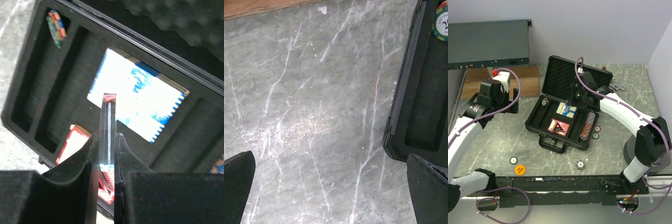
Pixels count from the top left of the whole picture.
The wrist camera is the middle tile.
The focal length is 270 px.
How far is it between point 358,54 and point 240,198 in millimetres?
270

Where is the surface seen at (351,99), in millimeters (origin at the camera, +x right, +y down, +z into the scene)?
(21, -16, 356)

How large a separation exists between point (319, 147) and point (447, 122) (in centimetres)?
16.1

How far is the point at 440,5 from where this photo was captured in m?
0.311

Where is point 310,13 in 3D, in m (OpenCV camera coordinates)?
(-0.034, -0.130, 0.363)

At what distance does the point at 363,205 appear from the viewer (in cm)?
34.7

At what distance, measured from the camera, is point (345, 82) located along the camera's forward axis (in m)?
0.357

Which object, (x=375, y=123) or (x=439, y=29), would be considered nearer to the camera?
(x=439, y=29)

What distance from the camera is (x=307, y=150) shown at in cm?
35.3

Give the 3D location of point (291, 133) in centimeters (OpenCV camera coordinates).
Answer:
(-5.9, 2.9, 35.5)

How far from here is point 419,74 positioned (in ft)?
0.998

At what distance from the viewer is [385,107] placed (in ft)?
1.163

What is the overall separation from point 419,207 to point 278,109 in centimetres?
26.7

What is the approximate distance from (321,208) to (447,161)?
171 millimetres

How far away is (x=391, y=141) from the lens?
0.299 metres

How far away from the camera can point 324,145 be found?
353 mm

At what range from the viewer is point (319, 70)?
35.9cm

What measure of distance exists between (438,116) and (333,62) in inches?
5.92

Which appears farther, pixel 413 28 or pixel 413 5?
pixel 413 5

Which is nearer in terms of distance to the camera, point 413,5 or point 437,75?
point 437,75

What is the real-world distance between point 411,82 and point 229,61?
9.34 inches
